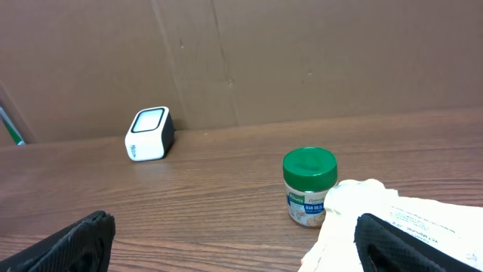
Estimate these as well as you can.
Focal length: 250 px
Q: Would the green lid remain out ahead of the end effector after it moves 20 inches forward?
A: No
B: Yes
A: A
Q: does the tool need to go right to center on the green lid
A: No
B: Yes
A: B
